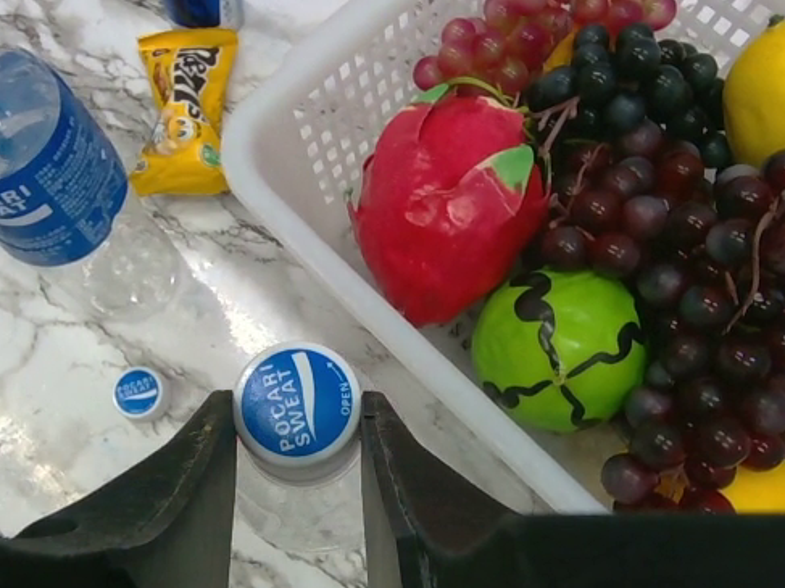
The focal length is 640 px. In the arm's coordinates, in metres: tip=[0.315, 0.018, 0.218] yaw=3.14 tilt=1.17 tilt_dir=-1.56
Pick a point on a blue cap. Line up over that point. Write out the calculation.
Blue cap: pixel (299, 393)
Going straight down, the gripper lands at: (300, 409)
Gap right in the picture ≈ 0.000 m
Gap up in the picture ≈ 0.001 m
Picture right, in the arm's axes = (cos(yaw), sin(yaw)) = (cos(3.14), sin(3.14)) = (-1.000, 0.002)
Picture up, in the arm's axes = (-sin(yaw), cos(yaw)) = (-0.002, -1.000)
Move = gap right × picture right + gap up × picture up = 0.000 × (-1.000, 0.002) + 0.001 × (-0.002, -1.000) = (0.000, -0.001) m
New position = tip + move = (0.315, 0.018) + (0.000, -0.001) = (0.315, 0.017) m
Distance to move = √(0.000² + (-0.001)²) = 0.001 m
Lined up to begin with (within 0.02 m)? 0.001 < 0.02, so yes
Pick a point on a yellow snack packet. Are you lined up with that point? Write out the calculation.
Yellow snack packet: pixel (187, 63)
Going straight down, the gripper lands at: (300, 409)
Gap right in the picture ≈ -0.081 m
Gap up in the picture ≈ 0.241 m
Picture right, in the arm's axes = (cos(yaw), sin(yaw)) = (cos(3.14), sin(3.14)) = (-1.000, 0.002)
Picture up, in the arm's axes = (-sin(yaw), cos(yaw)) = (-0.002, -1.000)
Move = gap right × picture right + gap up × picture up = -0.081 × (-1.000, 0.002) + 0.241 × (-0.002, -1.000) = (0.081, -0.241) m
New position = tip + move = (0.315, 0.018) + (0.081, -0.241) = (0.396, -0.223) m
Distance to move = √(0.081² + (-0.241)²) = 0.254 m
Lined up (within 0.02 m)? 0.254 ≥ 0.02, so no
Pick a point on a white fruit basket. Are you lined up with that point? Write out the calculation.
White fruit basket: pixel (299, 140)
Going straight down, the gripper lands at: (300, 409)
Gap right in the picture ≈ -0.010 m
Gap up in the picture ≈ 0.155 m
Picture right, in the arm's axes = (cos(yaw), sin(yaw)) = (cos(3.14), sin(3.14)) = (-1.000, 0.002)
Picture up, in the arm's axes = (-sin(yaw), cos(yaw)) = (-0.002, -1.000)
Move = gap right × picture right + gap up × picture up = -0.010 × (-1.000, 0.002) + 0.155 × (-0.002, -1.000) = (0.010, -0.155) m
New position = tip + move = (0.315, 0.018) + (0.010, -0.155) = (0.325, -0.137) m
Distance to move = √(0.010² + (-0.155)²) = 0.155 m
Lined up (within 0.02 m)? 0.155 ≥ 0.02, so no
